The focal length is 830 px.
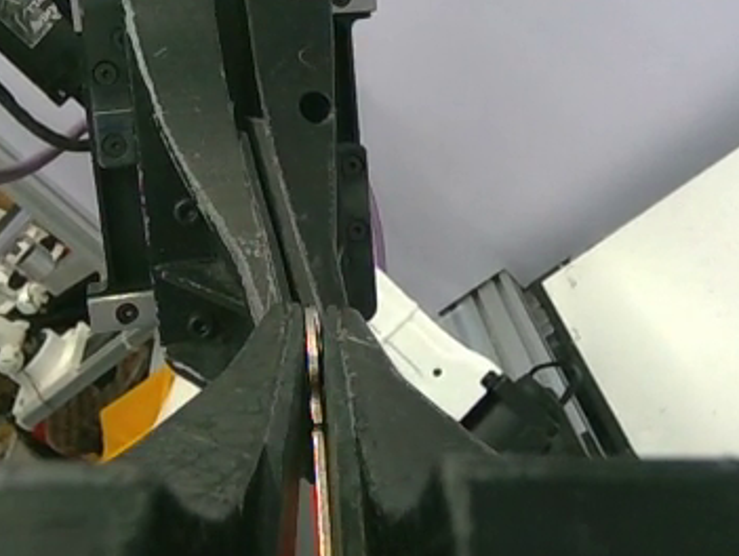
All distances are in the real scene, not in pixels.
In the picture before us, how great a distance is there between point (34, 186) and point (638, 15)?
603 mm

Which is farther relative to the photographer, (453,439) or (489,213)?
(489,213)

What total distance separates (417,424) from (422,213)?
0.810m

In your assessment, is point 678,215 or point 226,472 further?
point 678,215

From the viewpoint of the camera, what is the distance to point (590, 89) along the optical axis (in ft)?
2.749

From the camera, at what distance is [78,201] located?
0.800 m

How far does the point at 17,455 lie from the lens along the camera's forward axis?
2.666 meters

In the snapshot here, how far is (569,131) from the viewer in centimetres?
86.1

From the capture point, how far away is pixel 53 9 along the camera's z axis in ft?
0.839

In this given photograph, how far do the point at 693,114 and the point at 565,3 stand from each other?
0.199 m

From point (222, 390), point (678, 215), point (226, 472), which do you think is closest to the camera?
point (226, 472)

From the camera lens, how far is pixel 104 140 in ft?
0.667

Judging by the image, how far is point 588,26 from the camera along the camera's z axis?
0.799 meters

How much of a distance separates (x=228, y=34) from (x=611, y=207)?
78.8 cm

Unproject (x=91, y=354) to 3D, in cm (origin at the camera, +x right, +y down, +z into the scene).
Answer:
(-50.4, 13.8, 149.2)

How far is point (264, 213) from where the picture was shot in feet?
0.563

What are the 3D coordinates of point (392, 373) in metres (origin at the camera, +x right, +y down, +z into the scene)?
(0.003, 0.012, 0.107)
